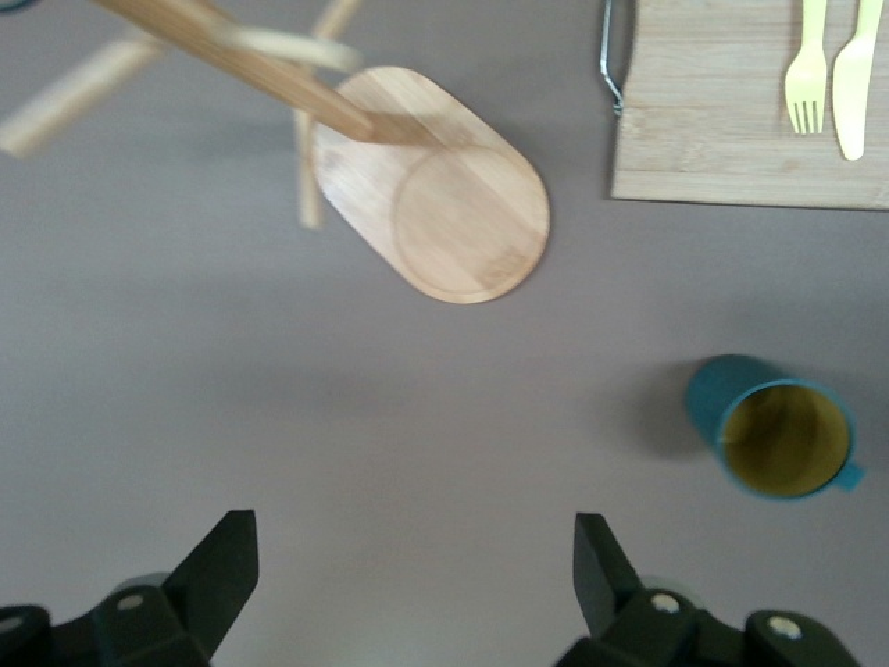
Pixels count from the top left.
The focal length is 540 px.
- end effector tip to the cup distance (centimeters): 36.5
